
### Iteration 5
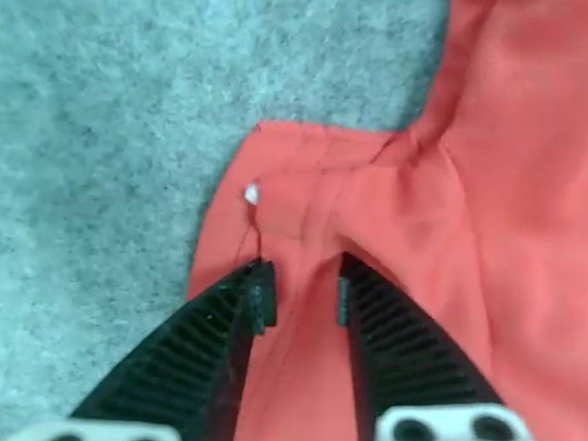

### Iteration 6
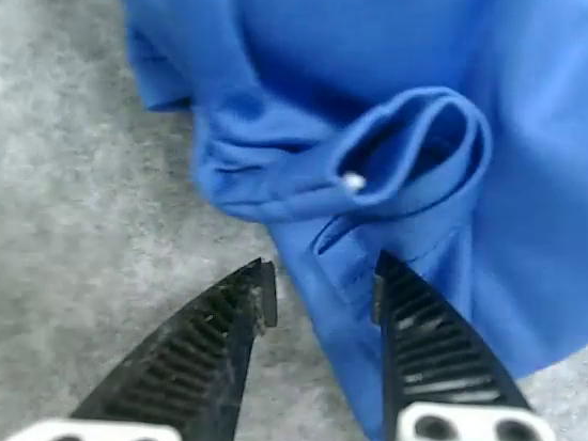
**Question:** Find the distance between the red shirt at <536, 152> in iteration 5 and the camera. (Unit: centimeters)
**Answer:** 11 centimeters

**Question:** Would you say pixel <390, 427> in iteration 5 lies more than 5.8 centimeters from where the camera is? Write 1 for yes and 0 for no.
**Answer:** 1

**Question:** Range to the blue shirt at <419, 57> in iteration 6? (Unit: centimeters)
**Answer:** 11 centimeters

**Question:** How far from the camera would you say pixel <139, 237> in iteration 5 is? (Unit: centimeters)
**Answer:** 13 centimeters

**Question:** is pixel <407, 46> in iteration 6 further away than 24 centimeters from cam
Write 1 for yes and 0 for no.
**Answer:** 0

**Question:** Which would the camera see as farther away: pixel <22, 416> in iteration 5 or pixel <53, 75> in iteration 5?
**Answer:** pixel <22, 416> in iteration 5

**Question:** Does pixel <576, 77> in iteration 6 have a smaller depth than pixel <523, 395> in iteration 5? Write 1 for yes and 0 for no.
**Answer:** 1

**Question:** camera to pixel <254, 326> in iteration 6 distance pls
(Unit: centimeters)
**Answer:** 12 centimeters

